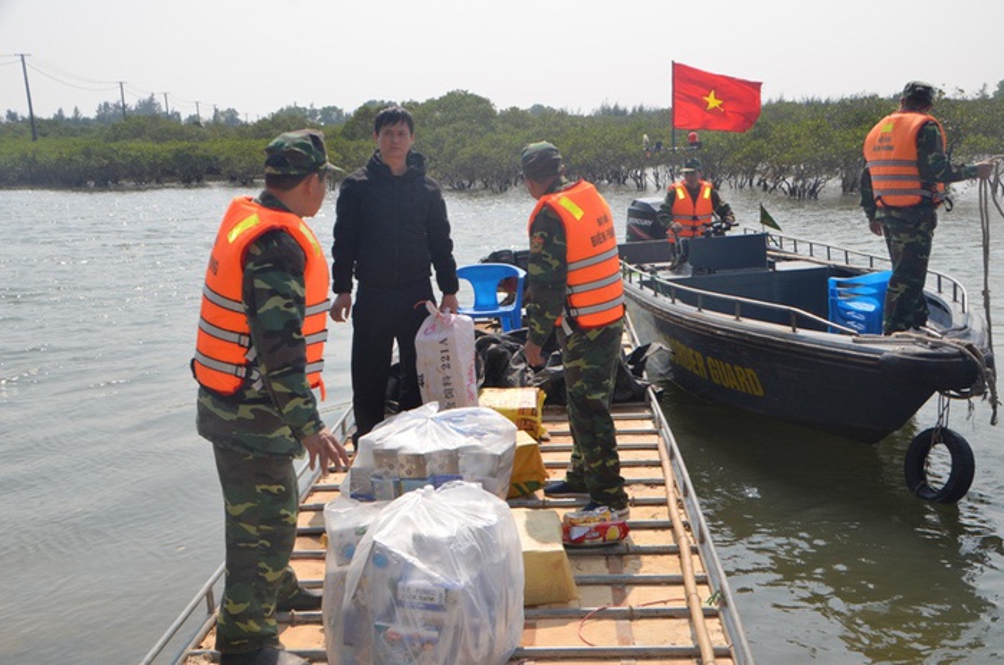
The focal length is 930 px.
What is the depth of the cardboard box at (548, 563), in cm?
359.6
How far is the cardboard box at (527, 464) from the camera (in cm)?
471.9
